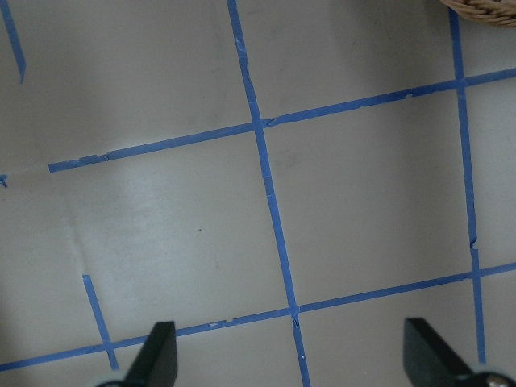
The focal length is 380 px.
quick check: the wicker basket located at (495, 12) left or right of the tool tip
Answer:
right
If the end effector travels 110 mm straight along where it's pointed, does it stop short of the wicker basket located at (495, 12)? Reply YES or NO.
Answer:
YES
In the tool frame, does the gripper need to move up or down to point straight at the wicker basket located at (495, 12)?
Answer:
up
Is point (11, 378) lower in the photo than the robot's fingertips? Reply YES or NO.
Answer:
YES
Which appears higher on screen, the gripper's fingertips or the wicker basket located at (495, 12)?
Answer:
the wicker basket located at (495, 12)
